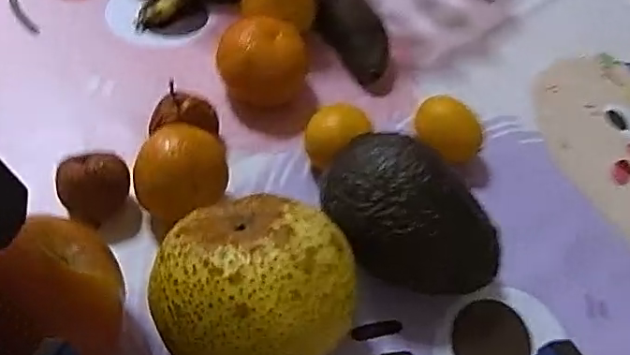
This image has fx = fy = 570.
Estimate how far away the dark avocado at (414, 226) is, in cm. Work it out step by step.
Real size ≈ 7.3 cm
Edges: (355, 141), (461, 294)
Apparent size = sqrt((461 - 355)^2 + (294 - 141)^2) = 186 px
Distance = focal length * real size / apparent size = 570 * 7.3 / 186 = 22.4 cm
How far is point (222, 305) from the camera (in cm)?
17.1
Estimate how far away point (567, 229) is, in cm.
27.7
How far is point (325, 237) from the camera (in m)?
0.187
